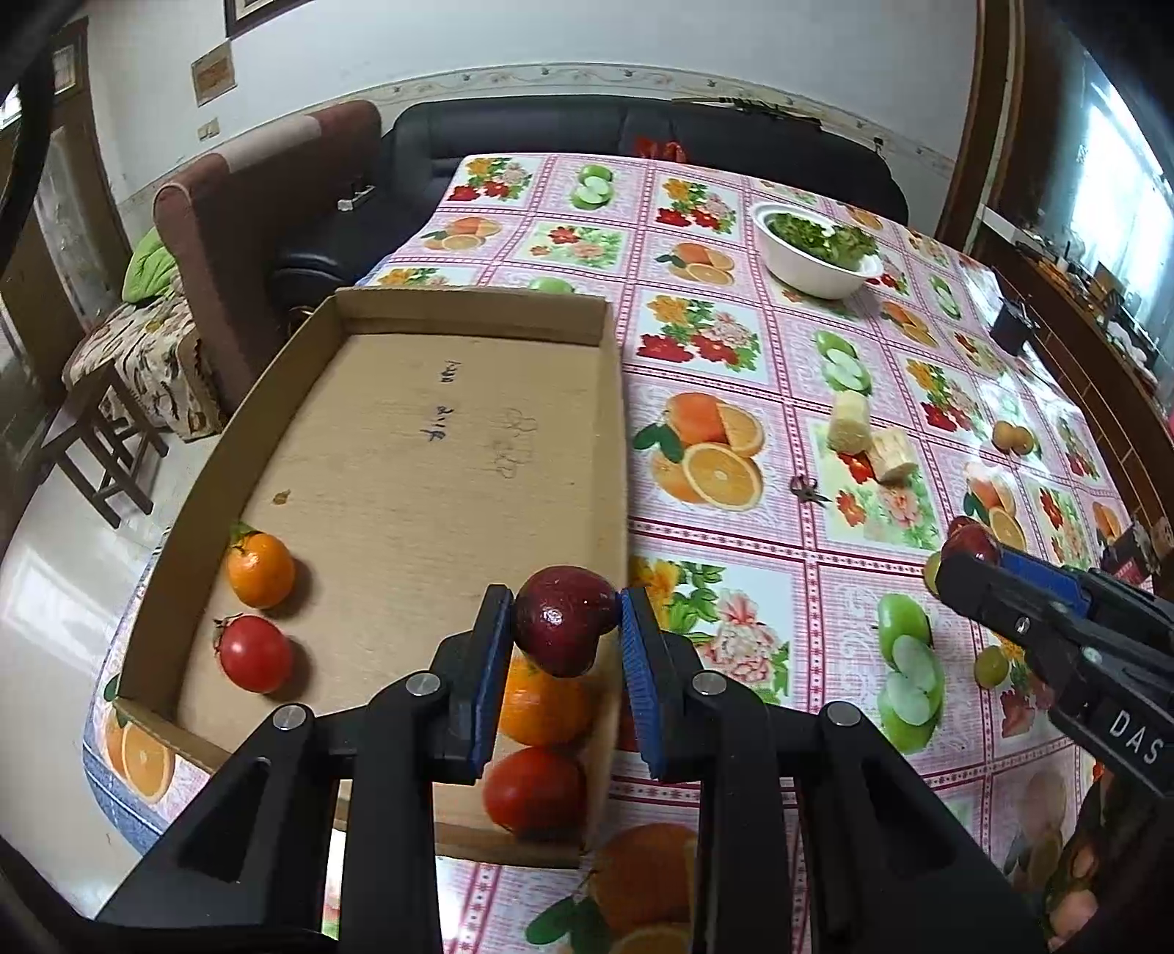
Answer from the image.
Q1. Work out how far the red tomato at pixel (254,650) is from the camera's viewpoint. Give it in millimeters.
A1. About 137mm.

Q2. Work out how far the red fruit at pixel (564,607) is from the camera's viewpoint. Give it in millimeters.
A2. About 108mm.

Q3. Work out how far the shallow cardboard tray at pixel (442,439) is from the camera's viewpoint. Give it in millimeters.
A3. About 242mm.

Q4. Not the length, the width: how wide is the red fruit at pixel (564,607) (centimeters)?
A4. About 2.4cm.

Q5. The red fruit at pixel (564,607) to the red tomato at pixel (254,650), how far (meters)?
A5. About 0.129m.

